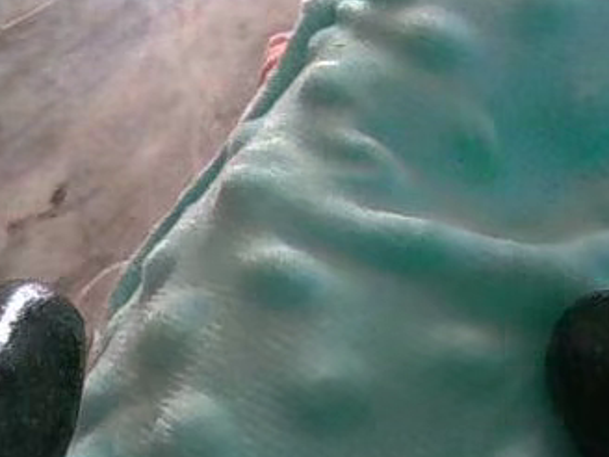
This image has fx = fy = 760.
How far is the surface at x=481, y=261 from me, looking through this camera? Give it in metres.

Somewhere near 0.106 metres.

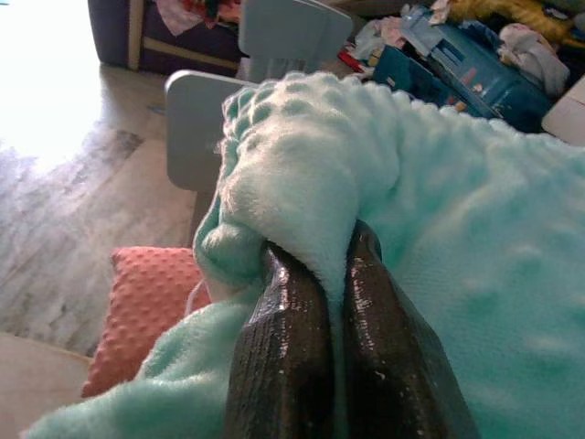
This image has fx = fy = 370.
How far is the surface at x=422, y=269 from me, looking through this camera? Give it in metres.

Somewhere near 0.106 metres.

